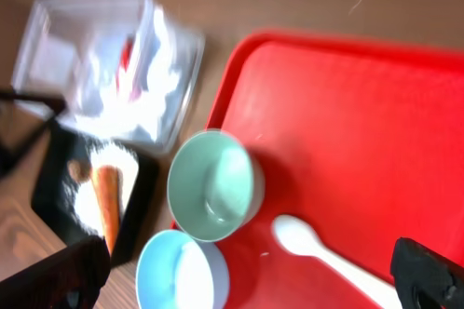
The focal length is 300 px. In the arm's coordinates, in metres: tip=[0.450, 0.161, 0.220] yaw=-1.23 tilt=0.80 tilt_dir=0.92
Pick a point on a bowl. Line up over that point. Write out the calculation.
Bowl: pixel (182, 272)
Spot straight below the gripper: (365, 222)
Gap right in the image ≈ -0.225 m
Gap up in the image ≈ -0.067 m
Image right, in the arm's axes = (cos(yaw), sin(yaw)) = (cos(-1.23), sin(-1.23)) = (0.334, -0.942)
Image up, in the arm's axes = (-sin(yaw), cos(yaw)) = (0.942, 0.334)
Move = gap right × image right + gap up × image up = -0.225 × (0.334, -0.942) + (-0.067) × (0.942, 0.334) = (-0.138, 0.190) m
Goal = tip + move = (0.450, 0.161) + (-0.138, 0.190) = (0.312, 0.351) m
Distance to move = √((-0.138)² + 0.190²) = 0.235 m
Already lined up (within 0.02 m)? 0.235 ≥ 0.02, so no
